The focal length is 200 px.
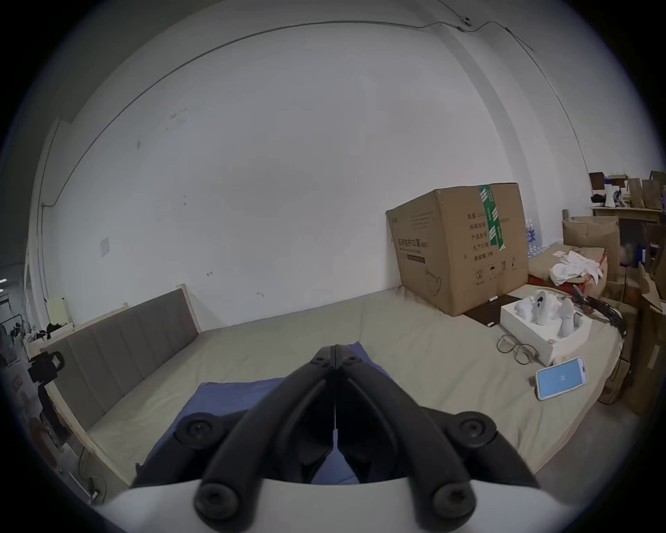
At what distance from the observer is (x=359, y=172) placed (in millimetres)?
1171

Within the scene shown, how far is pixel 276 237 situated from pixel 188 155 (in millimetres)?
1007

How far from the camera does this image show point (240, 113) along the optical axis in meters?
1.063

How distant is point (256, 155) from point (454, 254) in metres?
1.282

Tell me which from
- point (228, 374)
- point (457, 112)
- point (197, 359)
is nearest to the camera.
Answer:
point (228, 374)

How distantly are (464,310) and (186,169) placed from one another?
191.5cm

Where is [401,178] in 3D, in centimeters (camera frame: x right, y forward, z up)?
(45.6, 118.6, 58.9)

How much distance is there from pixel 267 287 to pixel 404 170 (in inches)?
47.32

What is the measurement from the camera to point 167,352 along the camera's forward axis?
32.17 inches

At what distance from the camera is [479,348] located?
448mm

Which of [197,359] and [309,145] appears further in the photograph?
[309,145]

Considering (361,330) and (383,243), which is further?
(383,243)

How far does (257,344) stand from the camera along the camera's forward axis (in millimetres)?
859

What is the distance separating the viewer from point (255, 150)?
1.114m

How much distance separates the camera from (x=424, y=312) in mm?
797

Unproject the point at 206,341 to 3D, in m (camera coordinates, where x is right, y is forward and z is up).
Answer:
(-0.791, 1.009, -0.466)

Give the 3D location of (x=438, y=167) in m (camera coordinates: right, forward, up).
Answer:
(0.766, 1.181, 0.724)

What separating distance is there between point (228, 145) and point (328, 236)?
0.984 metres

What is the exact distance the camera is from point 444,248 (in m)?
0.669

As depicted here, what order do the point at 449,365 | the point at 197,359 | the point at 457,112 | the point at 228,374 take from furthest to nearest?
the point at 457,112
the point at 197,359
the point at 228,374
the point at 449,365

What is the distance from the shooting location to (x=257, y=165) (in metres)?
1.129

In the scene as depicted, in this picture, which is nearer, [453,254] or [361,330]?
[453,254]

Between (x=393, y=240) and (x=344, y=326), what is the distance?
2.204ft
